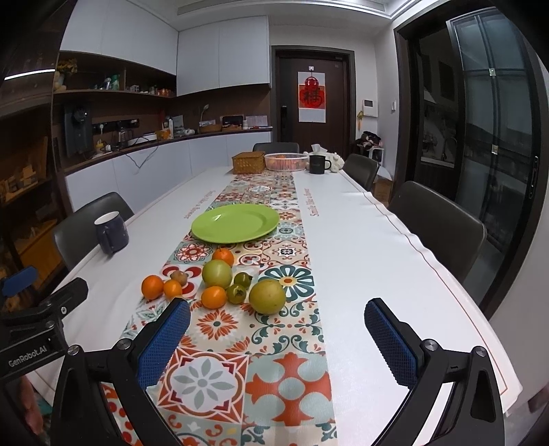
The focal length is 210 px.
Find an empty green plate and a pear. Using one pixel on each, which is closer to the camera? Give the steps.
Empty green plate: at (235, 223), depth ≈ 53.4 cm
Pear: at (267, 296), depth ≈ 26.2 cm
Compare the depths: 26.2 < 53.4
Answer: pear
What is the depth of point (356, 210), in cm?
61.4
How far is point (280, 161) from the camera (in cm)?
110.2
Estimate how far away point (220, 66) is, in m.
1.57
